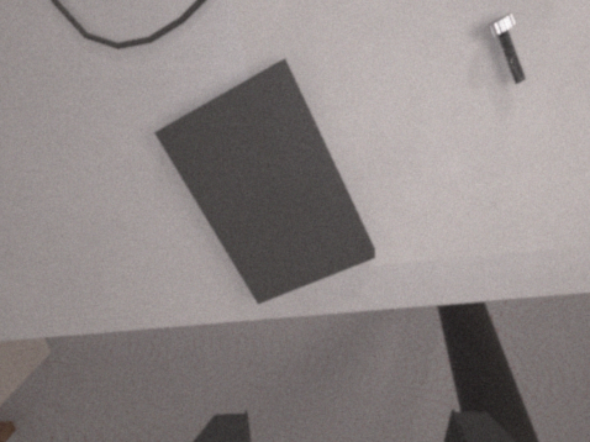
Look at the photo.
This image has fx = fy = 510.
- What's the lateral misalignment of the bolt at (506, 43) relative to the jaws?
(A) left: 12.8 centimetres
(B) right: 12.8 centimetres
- B
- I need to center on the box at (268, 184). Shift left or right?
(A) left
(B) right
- A
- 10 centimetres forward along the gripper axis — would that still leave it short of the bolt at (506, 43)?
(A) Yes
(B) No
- A
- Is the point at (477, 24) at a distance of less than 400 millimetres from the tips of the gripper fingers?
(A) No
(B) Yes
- B
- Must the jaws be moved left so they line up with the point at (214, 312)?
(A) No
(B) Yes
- B
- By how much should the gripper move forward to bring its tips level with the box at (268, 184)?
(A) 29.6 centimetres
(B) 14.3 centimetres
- A
